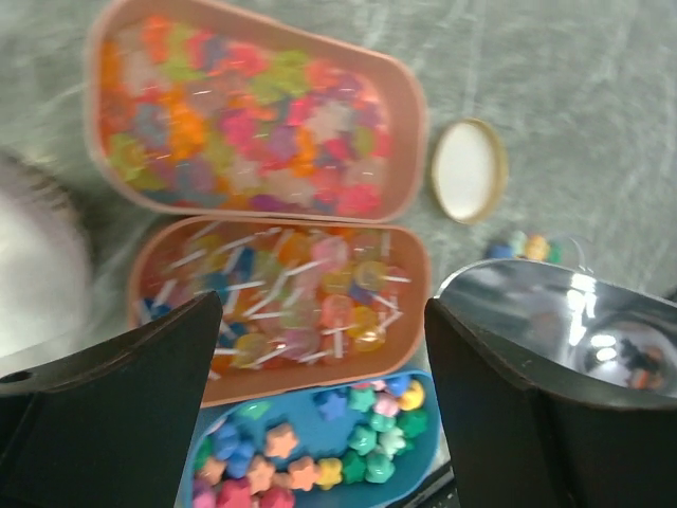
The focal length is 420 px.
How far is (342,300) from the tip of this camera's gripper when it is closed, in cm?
13.0

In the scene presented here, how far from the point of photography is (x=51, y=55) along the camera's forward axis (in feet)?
0.654

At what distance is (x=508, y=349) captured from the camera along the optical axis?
9.6 centimetres

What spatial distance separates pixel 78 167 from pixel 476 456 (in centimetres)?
22.2

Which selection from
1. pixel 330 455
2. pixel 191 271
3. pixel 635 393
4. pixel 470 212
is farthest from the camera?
pixel 470 212

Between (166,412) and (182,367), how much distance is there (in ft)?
0.043

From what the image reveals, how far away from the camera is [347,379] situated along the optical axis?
10.45 inches

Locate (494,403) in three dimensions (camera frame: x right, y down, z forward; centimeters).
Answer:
(3.3, 3.0, 8.5)

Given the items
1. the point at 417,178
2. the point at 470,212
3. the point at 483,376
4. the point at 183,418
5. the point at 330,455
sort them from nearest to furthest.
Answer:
the point at 483,376 → the point at 183,418 → the point at 417,178 → the point at 330,455 → the point at 470,212

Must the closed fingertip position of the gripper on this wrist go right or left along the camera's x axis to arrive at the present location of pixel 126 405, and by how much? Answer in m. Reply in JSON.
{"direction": "left", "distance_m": 0.038}

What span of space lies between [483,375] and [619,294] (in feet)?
0.417

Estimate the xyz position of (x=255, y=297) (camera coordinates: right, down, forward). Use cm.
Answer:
(-4.9, 2.5, 24.9)

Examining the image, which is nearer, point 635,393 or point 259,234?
point 635,393

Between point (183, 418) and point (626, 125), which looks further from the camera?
point (626, 125)

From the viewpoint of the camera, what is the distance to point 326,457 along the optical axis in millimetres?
313

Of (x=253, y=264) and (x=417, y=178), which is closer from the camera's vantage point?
(x=253, y=264)

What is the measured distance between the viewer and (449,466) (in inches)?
16.49

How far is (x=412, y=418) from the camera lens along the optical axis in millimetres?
317

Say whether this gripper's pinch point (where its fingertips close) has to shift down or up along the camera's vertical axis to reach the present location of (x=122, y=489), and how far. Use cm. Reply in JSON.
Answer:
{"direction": "down", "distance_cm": 3.1}

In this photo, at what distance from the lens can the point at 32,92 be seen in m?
0.198

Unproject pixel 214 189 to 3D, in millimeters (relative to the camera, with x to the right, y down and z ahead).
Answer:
(-67, -36, 225)

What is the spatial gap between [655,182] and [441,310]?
0.572 metres

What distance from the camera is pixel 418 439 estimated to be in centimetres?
33.0

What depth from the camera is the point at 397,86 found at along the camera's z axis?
26.9cm

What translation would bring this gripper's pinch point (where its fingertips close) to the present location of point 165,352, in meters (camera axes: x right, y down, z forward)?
(-0.037, 0.007, -0.045)

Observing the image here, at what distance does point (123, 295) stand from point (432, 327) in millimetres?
177

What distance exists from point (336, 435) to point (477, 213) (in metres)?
0.221
